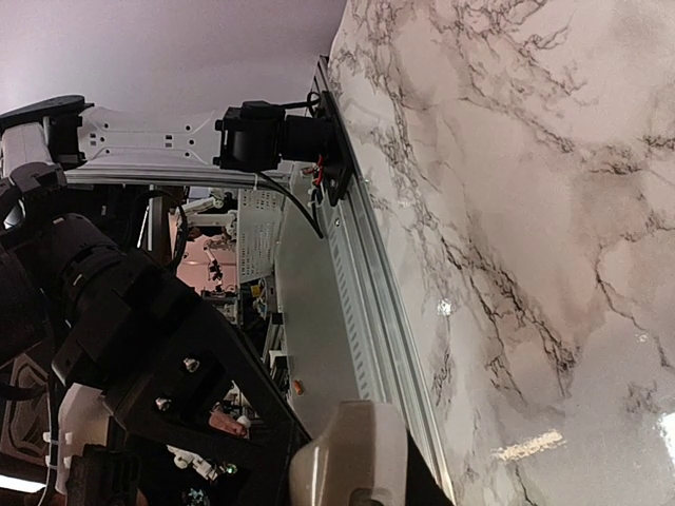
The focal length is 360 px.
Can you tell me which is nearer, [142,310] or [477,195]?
[142,310]

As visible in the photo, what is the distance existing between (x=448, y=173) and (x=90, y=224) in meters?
0.232

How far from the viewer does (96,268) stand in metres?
0.157

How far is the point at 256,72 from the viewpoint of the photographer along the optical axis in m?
0.589

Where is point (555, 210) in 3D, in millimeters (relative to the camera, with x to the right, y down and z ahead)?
(102, -18, 142)

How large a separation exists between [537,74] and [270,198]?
2.366 ft

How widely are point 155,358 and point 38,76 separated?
2.294 ft

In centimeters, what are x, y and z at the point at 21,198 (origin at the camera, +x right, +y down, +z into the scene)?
(-18.4, -3.1, 16.2)

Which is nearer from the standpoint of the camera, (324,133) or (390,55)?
(390,55)

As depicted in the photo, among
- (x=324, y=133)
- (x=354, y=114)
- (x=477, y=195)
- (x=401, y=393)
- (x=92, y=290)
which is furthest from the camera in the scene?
(x=324, y=133)

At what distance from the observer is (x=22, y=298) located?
0.460 feet

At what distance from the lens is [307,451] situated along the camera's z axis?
60 mm

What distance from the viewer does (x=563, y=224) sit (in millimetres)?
137

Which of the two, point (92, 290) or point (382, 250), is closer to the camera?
point (92, 290)

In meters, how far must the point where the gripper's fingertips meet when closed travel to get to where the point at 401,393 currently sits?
0.198

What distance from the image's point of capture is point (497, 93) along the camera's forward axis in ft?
0.581

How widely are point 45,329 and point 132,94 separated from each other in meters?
0.579

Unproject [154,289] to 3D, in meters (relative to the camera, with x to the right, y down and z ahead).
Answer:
(-0.070, 0.016, 0.133)

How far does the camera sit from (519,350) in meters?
0.159

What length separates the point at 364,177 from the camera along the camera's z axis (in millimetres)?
370

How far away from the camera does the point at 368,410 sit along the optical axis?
0.199 ft

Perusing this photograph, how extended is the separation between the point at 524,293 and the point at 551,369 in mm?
40

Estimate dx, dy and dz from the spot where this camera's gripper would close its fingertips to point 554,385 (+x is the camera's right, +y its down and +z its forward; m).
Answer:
(0.099, 0.009, 0.040)

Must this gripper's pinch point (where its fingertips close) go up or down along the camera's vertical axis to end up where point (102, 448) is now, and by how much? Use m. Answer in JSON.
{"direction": "down", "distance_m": 0.045}

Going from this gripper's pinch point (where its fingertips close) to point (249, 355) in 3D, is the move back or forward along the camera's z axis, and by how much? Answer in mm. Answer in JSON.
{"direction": "forward", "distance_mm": 50}

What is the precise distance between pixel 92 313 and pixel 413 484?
0.417ft

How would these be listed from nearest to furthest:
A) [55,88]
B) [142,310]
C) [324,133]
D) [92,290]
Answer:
[142,310]
[92,290]
[324,133]
[55,88]
